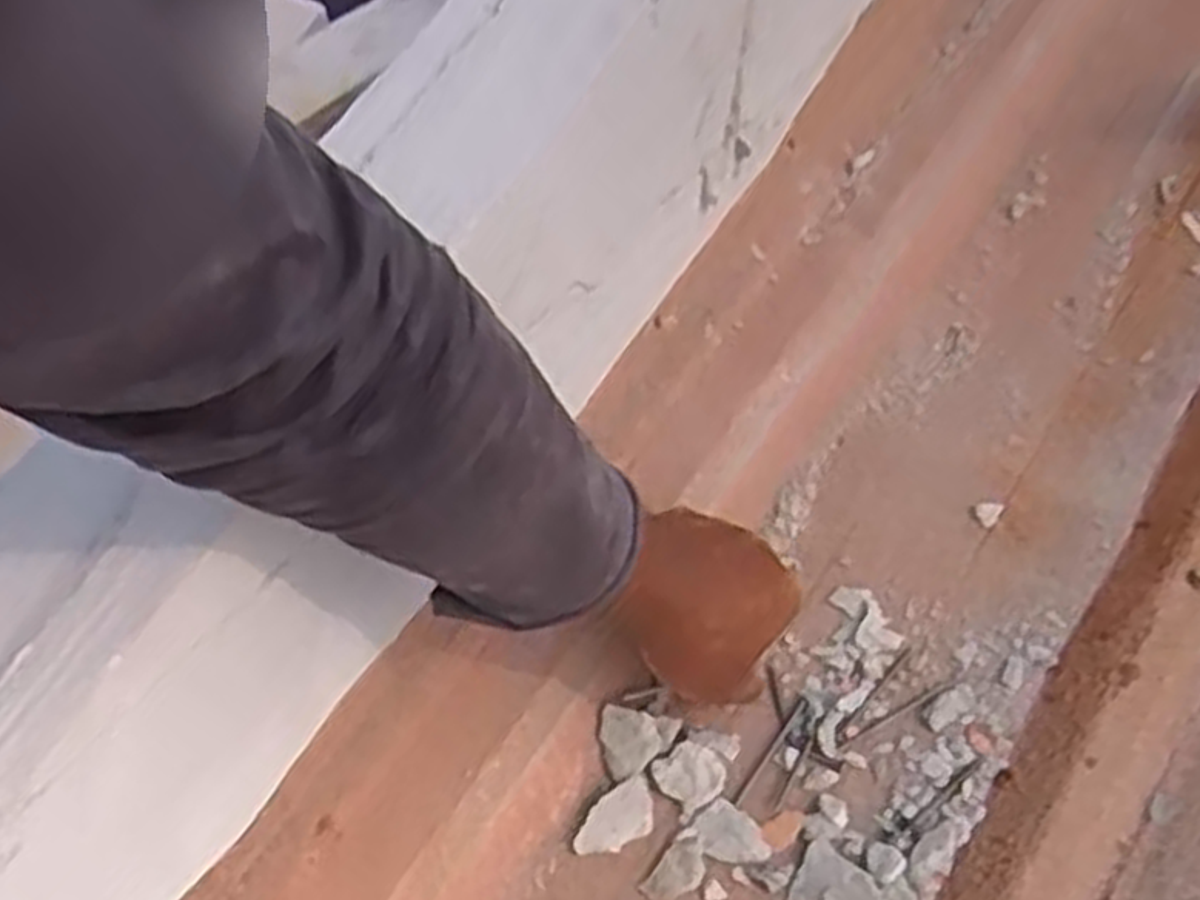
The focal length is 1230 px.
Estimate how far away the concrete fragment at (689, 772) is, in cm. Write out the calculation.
Edges: (660, 793), (717, 751)
Real size ≈ 3.8 cm
Apparent size = √((717 - 660)² + (793 - 751)²) = 71 px
Distance from the camera = focal length · real size / apparent size = 1230 · 3.8 / 71 = 65.8 cm
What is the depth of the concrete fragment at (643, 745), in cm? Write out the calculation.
Edges: (597, 729), (680, 729)
Real size ≈ 4.6 cm
Apparent size = 680 - 597 = 83 px
Distance from the camera = focal length · real size / apparent size = 1230 · 4.6 / 83 = 68.2 cm
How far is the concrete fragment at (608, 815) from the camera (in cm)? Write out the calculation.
Edges: (571, 845), (653, 798)
Real size ≈ 5.1 cm
Apparent size = √((653 - 571)² + (845 - 798)²) = 95 px
Distance from the camera = focal length · real size / apparent size = 1230 · 5.1 / 95 = 66.0 cm
